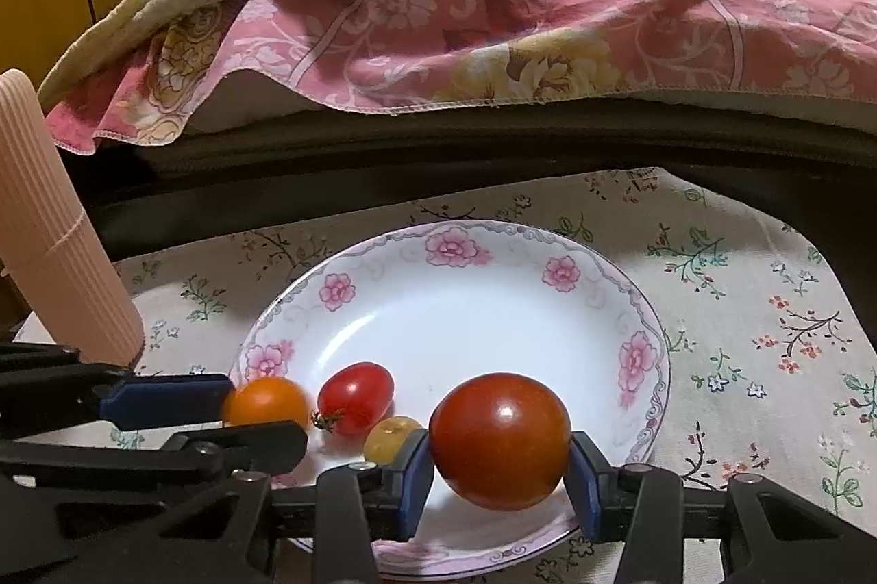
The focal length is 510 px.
breadth of the big red tomato	4cm
